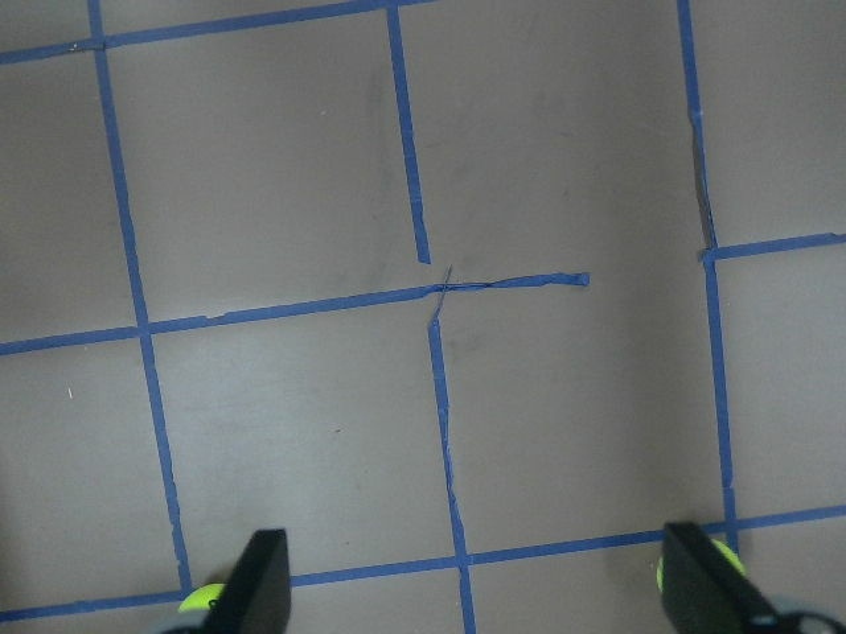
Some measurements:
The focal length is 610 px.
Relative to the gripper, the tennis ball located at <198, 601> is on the left.
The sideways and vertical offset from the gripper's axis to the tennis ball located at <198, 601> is 201 millimeters to the left and 209 millimeters down.
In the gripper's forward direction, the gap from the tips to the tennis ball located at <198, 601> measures 319 millimeters.
